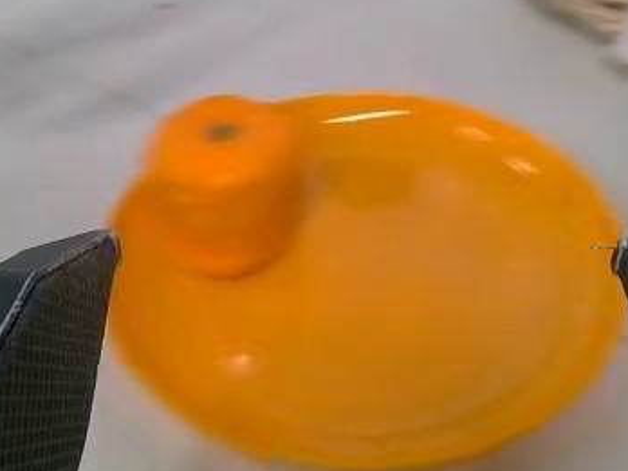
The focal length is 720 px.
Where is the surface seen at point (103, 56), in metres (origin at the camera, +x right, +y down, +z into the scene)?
(-0.134, -0.114, 0.442)

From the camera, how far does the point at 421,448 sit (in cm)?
21.4

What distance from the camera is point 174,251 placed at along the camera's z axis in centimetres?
28.4

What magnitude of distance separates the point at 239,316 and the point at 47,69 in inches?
10.01

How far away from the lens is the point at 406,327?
0.265 meters

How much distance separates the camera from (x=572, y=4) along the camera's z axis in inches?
16.43

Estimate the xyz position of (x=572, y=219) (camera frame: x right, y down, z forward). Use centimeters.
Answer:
(10.2, -0.7, 28.8)

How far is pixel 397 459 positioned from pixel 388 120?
17.3 centimetres

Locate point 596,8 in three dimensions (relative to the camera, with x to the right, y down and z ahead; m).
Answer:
(0.157, -0.127, 0.403)

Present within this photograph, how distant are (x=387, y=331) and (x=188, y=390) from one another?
0.246ft

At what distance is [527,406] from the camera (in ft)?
0.734

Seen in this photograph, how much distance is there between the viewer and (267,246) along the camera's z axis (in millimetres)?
282

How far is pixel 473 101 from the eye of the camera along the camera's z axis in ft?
1.253

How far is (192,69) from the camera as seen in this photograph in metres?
0.423

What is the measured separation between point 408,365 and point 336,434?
0.039 metres

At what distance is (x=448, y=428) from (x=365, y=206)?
4.68 inches

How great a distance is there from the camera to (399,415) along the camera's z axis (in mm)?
231

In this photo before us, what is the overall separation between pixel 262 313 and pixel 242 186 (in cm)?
5.0
